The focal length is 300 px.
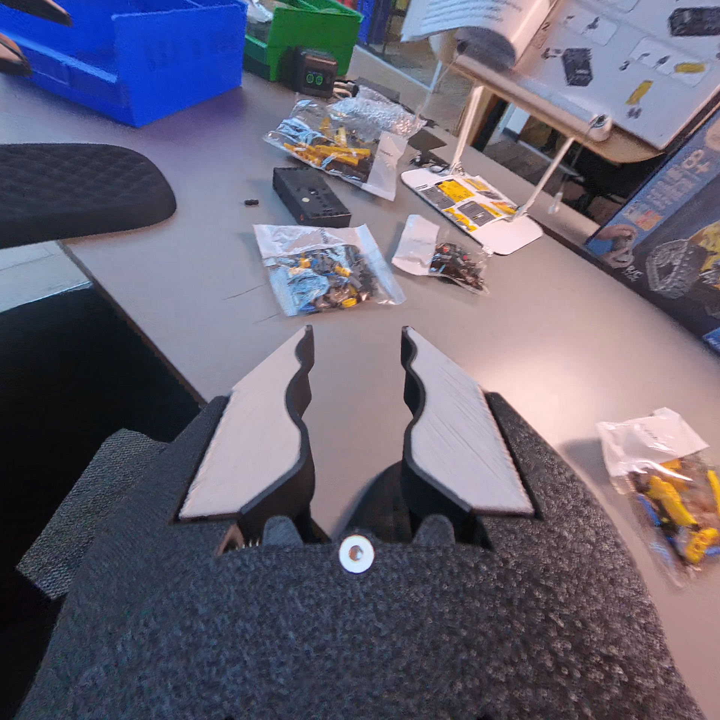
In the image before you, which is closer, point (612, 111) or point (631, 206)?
point (612, 111)

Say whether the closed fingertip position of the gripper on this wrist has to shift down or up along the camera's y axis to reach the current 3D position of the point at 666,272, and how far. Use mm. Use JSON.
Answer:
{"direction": "up", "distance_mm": 118}

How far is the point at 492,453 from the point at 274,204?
1.288 feet

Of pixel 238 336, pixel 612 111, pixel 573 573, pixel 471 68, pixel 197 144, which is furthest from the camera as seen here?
pixel 197 144

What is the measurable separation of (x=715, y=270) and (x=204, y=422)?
2.101 ft

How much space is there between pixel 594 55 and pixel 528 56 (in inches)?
2.59

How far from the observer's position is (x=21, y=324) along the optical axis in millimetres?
333

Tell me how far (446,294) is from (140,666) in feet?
1.20

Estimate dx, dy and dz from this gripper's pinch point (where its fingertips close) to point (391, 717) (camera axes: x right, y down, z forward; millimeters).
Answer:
(4, 58, -116)

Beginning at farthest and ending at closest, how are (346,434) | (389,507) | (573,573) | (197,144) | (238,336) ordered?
(197,144), (238,336), (346,434), (389,507), (573,573)

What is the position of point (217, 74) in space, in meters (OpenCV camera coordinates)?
(-0.224, -0.450, 0.475)

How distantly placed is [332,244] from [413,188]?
9.75 inches

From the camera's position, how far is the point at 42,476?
29.0 centimetres

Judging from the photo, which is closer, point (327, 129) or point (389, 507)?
point (389, 507)

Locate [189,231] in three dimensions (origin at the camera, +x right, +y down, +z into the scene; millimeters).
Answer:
(-175, -133, 311)

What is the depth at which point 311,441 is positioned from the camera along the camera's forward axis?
0.732ft

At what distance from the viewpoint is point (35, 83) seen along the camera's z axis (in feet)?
1.23

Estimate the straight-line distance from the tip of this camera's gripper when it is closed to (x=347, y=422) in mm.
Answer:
108

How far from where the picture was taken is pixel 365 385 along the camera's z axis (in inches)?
10.32

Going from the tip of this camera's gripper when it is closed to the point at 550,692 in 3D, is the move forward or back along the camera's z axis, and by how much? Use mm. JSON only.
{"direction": "back", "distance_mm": 114}

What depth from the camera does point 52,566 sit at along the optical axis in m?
0.59

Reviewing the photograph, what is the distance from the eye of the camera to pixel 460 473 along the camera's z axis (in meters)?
0.07

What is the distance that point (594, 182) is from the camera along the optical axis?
184.6cm

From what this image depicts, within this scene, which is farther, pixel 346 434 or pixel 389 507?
pixel 346 434

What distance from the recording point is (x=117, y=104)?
357mm

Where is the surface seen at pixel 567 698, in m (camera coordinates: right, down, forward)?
(0.026, 0.043, 0.038)

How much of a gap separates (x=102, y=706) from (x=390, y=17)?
578.1cm
